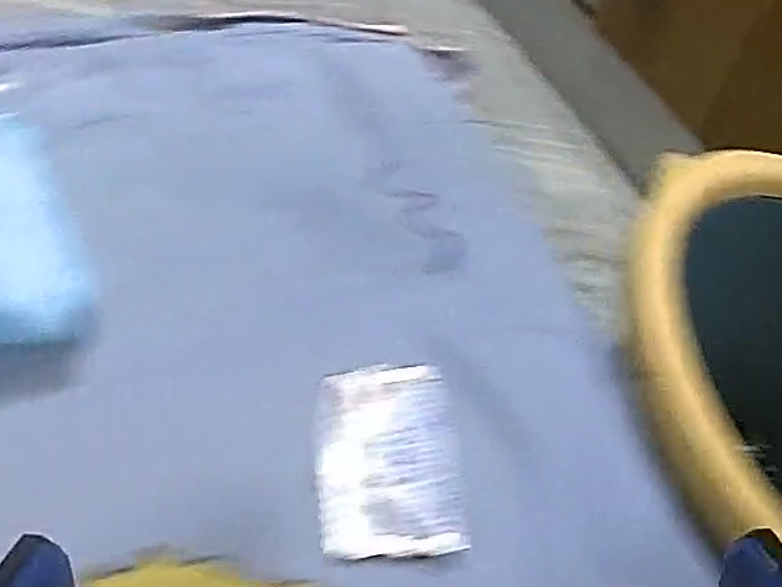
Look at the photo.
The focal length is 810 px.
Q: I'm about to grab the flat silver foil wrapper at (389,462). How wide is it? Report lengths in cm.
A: 4.1 centimetres
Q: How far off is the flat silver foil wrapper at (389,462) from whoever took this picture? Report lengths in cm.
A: 22.2 centimetres
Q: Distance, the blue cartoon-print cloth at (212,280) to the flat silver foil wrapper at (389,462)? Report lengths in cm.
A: 8.4 centimetres
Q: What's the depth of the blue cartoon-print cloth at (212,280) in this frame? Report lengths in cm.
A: 25.4 centimetres
